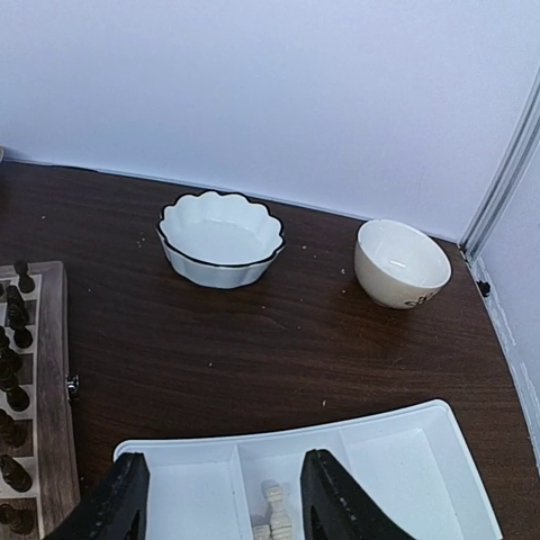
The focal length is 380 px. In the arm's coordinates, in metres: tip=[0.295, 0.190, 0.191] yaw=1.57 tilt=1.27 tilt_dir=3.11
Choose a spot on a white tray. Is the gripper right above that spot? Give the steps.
White tray: pixel (407, 455)
Going straight down, the gripper lands: below the image
Gap right in the image ≈ 0.176 m
Gap up in the image ≈ 0.066 m
Image right, in the arm's axes = (cos(yaw), sin(yaw)) = (cos(1.57), sin(1.57)) = (0.001, 1.000)
Image up, in the arm's axes = (-sin(yaw), cos(yaw)) = (-1.000, 0.001)
Move = gap right × image right + gap up × image up = 0.176 × (0.001, 1.000) + 0.066 × (-1.000, 0.001) = (-0.066, 0.176) m
Target = tip + move = (0.295, 0.190) + (-0.066, 0.176) = (0.229, 0.366) m
Distance to move = √((-0.066)² + 0.176²) = 0.188 m
Lined up (within 0.02 m)? 0.188 ≥ 0.02, so no
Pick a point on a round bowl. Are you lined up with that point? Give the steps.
Round bowl: pixel (389, 278)
Going straight down, the gripper lands: below the image
Gap right in the image ≈ 0.182 m
Gap up in the image ≈ 0.227 m
Image right, in the arm's axes = (cos(yaw), sin(yaw)) = (cos(1.57), sin(1.57)) = (0.001, 1.000)
Image up, in the arm's axes = (-sin(yaw), cos(yaw)) = (-1.000, 0.001)
Move = gap right × image right + gap up × image up = 0.182 × (0.001, 1.000) + 0.227 × (-1.000, 0.001) = (-0.227, 0.182) m
Target = tip + move = (0.295, 0.190) + (-0.227, 0.182) = (0.068, 0.372) m
Distance to move = √((-0.227)² + 0.182²) = 0.291 m
Lined up (within 0.02 m)? 0.291 ≥ 0.02, so no
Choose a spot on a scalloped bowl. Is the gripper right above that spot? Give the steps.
Scalloped bowl: pixel (219, 239)
Going straight down, the gripper lands: below the image
Gap right in the image ≈ 0.015 m
Gap up in the image ≈ 0.331 m
Image right, in the arm's axes = (cos(yaw), sin(yaw)) = (cos(1.57), sin(1.57)) = (0.001, 1.000)
Image up, in the arm's axes = (-sin(yaw), cos(yaw)) = (-1.000, 0.001)
Move = gap right × image right + gap up × image up = 0.015 × (0.001, 1.000) + 0.331 × (-1.000, 0.001) = (-0.331, 0.015) m
Target = tip + move = (0.295, 0.190) + (-0.331, 0.015) = (-0.036, 0.205) m
Distance to move = √((-0.331)² + 0.015²) = 0.331 m
Lined up (within 0.02 m)? 0.331 ≥ 0.02, so no
